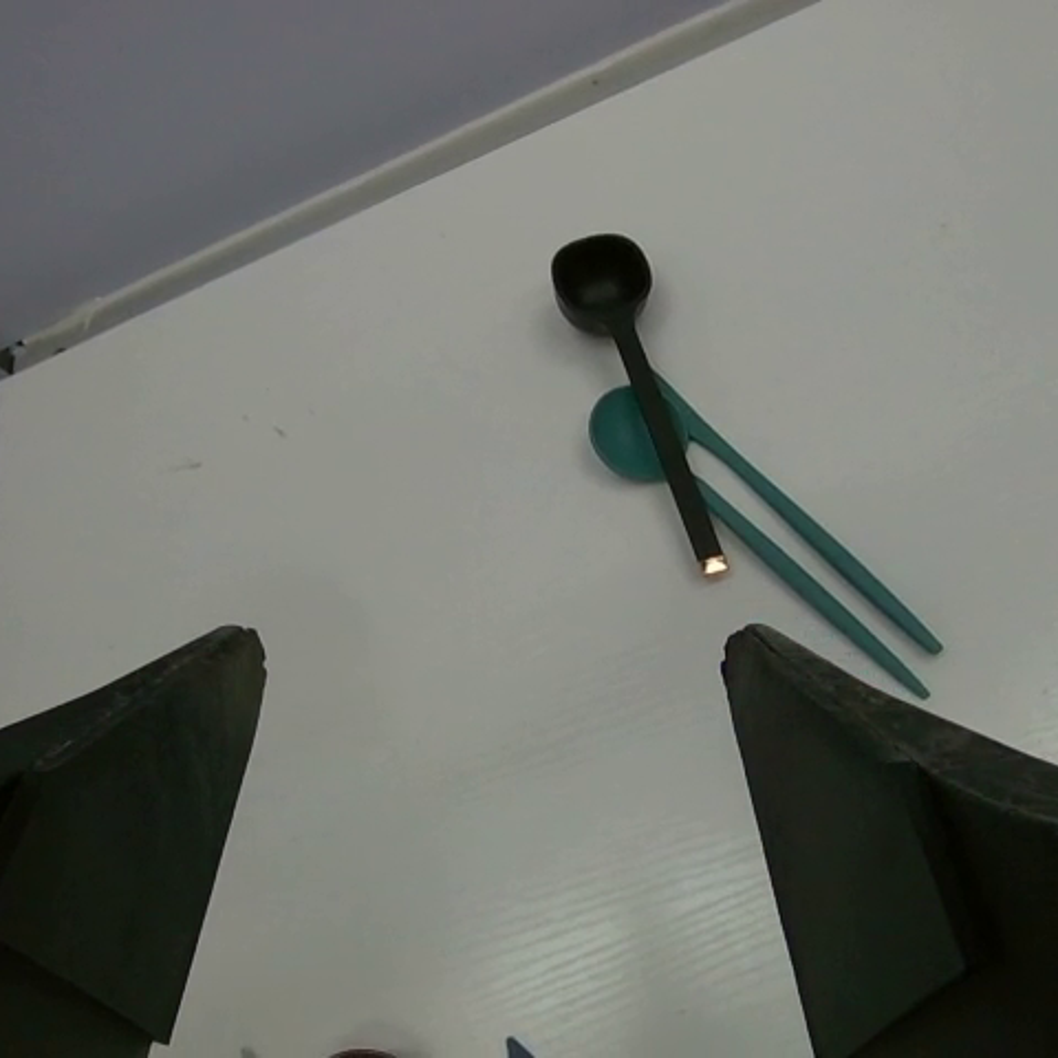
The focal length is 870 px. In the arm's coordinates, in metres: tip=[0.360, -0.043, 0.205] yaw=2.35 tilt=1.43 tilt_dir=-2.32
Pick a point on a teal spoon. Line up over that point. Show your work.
Teal spoon: at (699, 430)
Spot straight below the gripper: (667, 844)
Gap right in the picture ~ 0.032 m
Gap up in the picture ~ 0.169 m
Picture right, in the arm's axes = (cos(yaw), sin(yaw)) = (cos(2.35), sin(2.35)) = (-0.703, 0.711)
Picture up, in the arm's axes = (-sin(yaw), cos(yaw)) = (-0.711, -0.703)
Move = gap right * picture right + gap up * picture up = 0.032 * (-0.703, 0.711) + 0.169 * (-0.711, -0.703) = (-0.143, -0.096) m
Goal = tip + move = (0.360, -0.043) + (-0.143, -0.096) = (0.217, -0.139) m
Length of the move = sqrt((-0.143)**2 + (-0.096)**2) = 0.172 m
Already lined up (within 0.02 m)? 0.172 >= 0.02, so no
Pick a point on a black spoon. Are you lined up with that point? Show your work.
Black spoon: at (600, 274)
Spot straight below the gripper: (667, 844)
Gap right in the picture ~ -0.002 m
Gap up in the picture ~ 0.255 m
Picture right, in the arm's axes = (cos(yaw), sin(yaw)) = (cos(2.35), sin(2.35)) = (-0.703, 0.711)
Picture up, in the arm's axes = (-sin(yaw), cos(yaw)) = (-0.711, -0.703)
Move = gap right * picture right + gap up * picture up = -0.002 * (-0.703, 0.711) + 0.255 * (-0.711, -0.703) = (-0.180, -0.181) m
Goal = tip + move = (0.360, -0.043) + (-0.180, -0.181) = (0.180, -0.224) m
Length of the move = sqrt((-0.180)**2 + (-0.181)**2) = 0.255 m
Lined up (within 0.02 m)? 0.255 >= 0.02, so no
